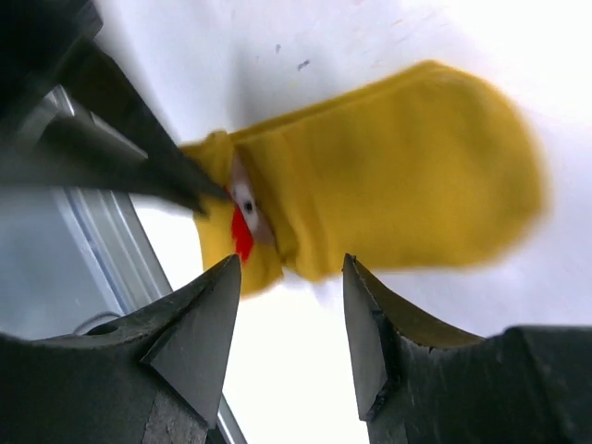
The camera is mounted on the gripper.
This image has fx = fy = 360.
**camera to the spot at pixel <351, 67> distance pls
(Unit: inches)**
The depth is 6.2 in.

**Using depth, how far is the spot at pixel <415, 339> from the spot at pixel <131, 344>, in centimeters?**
About 5.1 cm.

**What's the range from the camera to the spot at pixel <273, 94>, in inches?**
Looks like 7.2 in.

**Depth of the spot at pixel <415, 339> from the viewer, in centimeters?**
Around 6.8 cm.

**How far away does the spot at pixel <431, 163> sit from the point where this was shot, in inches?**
6.0 in.

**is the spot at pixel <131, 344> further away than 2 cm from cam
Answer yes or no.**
yes

